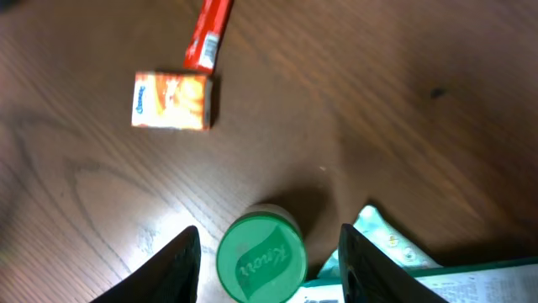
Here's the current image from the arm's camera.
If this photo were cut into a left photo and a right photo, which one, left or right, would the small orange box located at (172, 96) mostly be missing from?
right
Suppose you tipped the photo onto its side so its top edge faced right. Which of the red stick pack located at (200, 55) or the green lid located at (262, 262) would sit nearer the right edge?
the red stick pack
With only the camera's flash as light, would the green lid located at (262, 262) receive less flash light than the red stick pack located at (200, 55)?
no
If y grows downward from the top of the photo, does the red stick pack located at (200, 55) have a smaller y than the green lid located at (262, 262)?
yes
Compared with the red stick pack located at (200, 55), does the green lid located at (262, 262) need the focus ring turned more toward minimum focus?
yes
